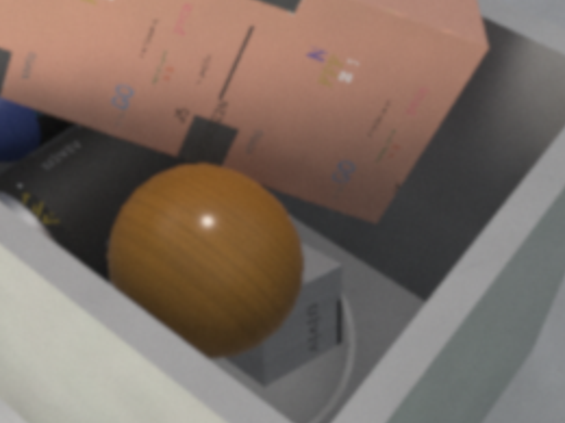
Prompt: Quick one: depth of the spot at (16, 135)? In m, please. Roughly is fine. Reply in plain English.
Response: Roughly 0.48 m from the viewpoint.

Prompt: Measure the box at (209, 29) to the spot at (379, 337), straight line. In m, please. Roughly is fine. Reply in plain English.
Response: approx 0.25 m

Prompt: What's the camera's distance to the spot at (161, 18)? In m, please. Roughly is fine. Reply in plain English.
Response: The camera is 0.36 m from the spot at (161, 18).

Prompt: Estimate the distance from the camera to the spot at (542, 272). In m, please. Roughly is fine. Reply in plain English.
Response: The depth is 0.41 m.

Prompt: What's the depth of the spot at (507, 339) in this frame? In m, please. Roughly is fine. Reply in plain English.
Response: The depth is 0.44 m.

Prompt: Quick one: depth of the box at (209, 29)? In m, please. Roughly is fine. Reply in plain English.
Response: The camera is 0.36 m from the box at (209, 29).

